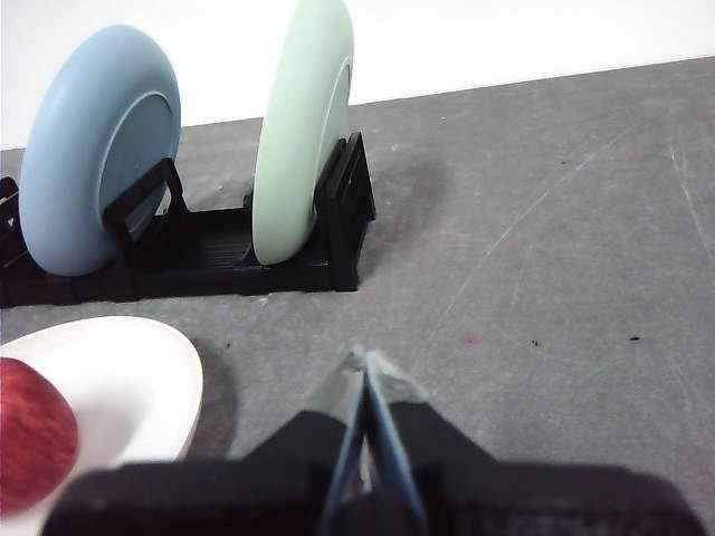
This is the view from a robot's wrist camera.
Relative to the camera, pixel x=227, y=420 sits at a depth of 0.286 meters.
The camera is separated from pixel x=466, y=288 by 0.345 meters.
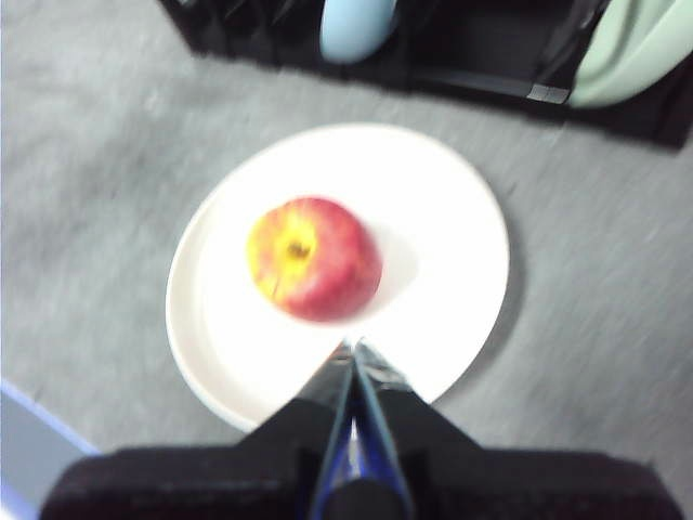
Relative to the camera, pixel x=552, y=92 sits at a depth of 0.305 meters.
The camera is separated from pixel x=165, y=295 by 0.329 meters.
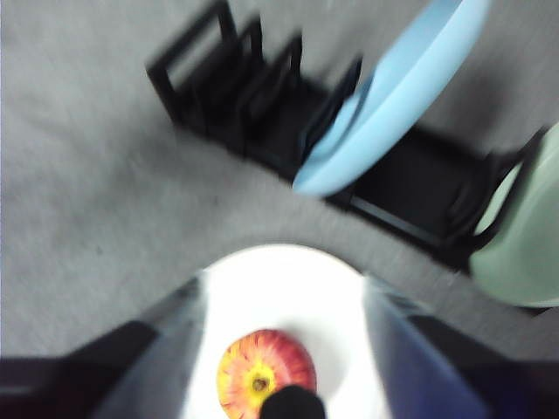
Relative to the camera, pixel x=216, y=219 sits at a depth of 0.387 meters.
The camera is separated from pixel x=257, y=69 by 0.447 meters.
